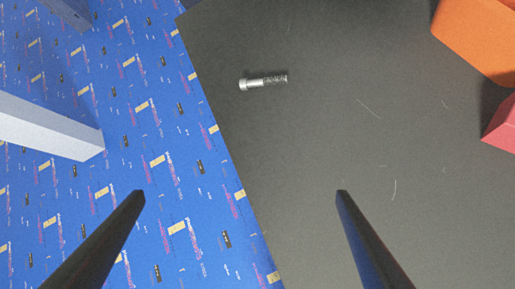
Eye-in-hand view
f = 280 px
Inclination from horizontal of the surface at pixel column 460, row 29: 90 deg
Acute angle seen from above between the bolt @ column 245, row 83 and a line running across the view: 3 deg
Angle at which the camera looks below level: 65 deg
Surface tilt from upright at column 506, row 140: 0 deg
